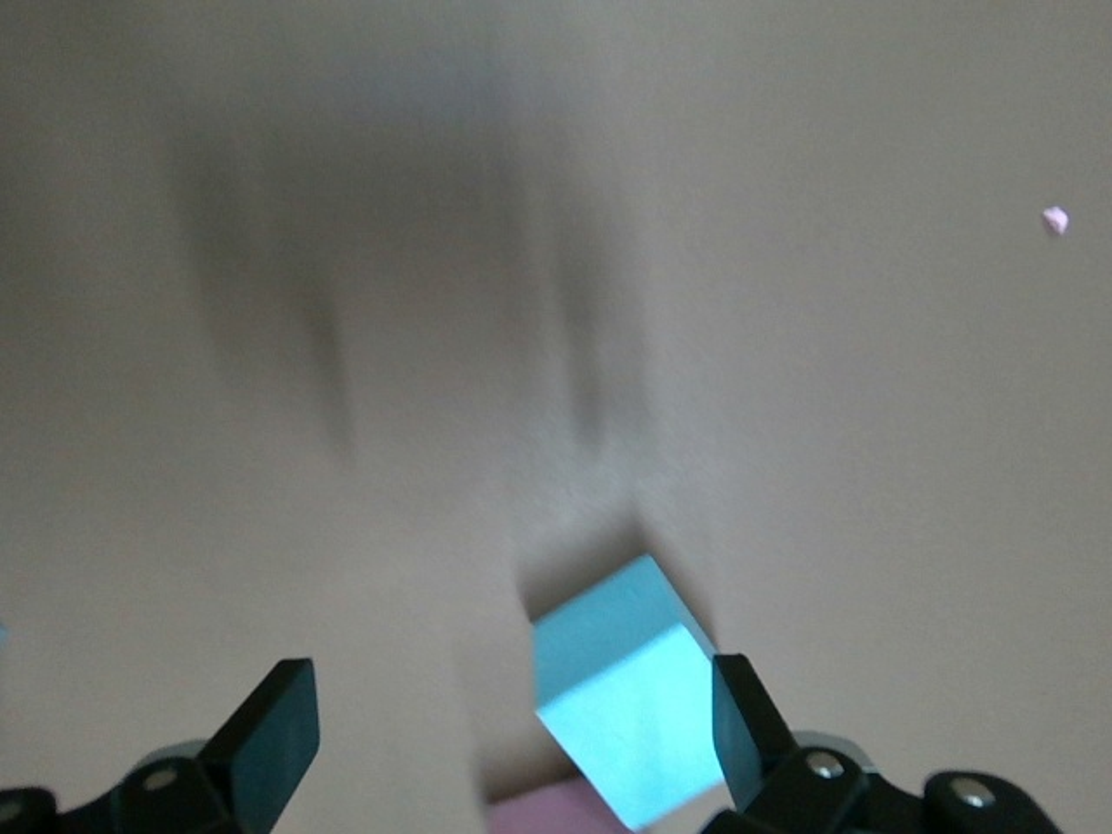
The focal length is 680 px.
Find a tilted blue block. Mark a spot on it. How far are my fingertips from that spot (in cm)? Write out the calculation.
Where the fingertips would meet: at (515, 664), depth ~ 16.4 cm
Tilted blue block: at (635, 687), depth ~ 22.8 cm
Forward = object depth - fingertip depth = 22.8 - 16.4 = 6.4 cm
Right of the fingertips ~ 3.6 cm
Down from the fingertips ~ 3.1 cm
Straight-line distance = sqrt(forward**2 + right**2 + down**2) = sqrt(6.4**2 + 3.6**2 + 3.1**2) = 8.0 cm
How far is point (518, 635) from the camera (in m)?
0.283
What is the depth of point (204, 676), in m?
0.277
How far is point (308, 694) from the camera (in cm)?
14.5
